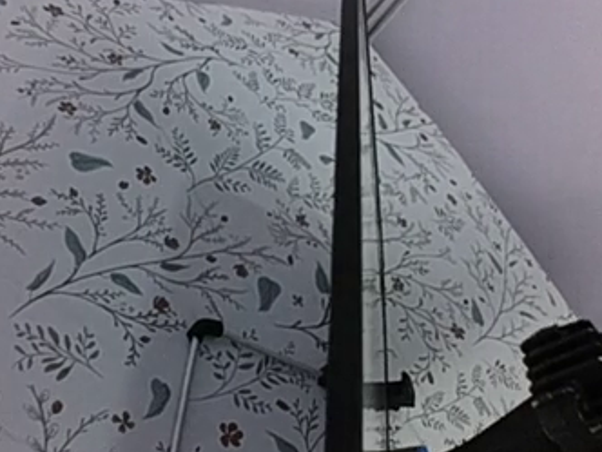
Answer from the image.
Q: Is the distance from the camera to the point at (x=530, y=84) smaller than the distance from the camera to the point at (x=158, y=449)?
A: no
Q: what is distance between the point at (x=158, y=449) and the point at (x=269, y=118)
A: Just about 36 centimeters.
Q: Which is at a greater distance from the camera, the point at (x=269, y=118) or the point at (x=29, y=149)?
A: the point at (x=269, y=118)
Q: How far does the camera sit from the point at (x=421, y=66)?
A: Around 89 centimeters.
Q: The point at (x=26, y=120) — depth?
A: It's roughly 41 centimeters from the lens.
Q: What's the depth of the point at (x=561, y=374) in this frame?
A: Looks like 16 centimeters.
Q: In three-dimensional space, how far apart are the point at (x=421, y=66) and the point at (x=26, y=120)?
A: Around 63 centimeters.
